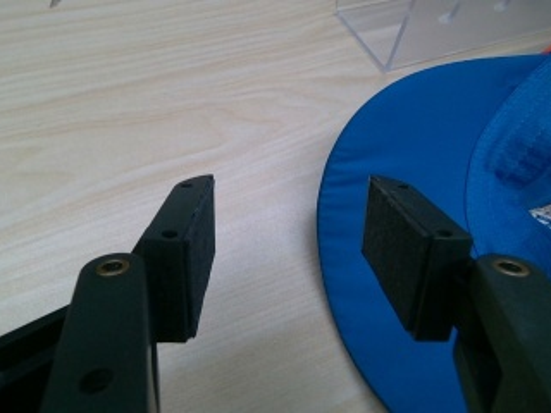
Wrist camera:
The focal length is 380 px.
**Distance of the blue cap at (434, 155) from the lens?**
17 cm.

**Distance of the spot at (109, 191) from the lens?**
17 cm.

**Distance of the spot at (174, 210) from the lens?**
9 cm.

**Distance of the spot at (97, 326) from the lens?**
6 cm.

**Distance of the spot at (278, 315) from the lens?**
15 cm.

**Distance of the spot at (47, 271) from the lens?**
15 cm.

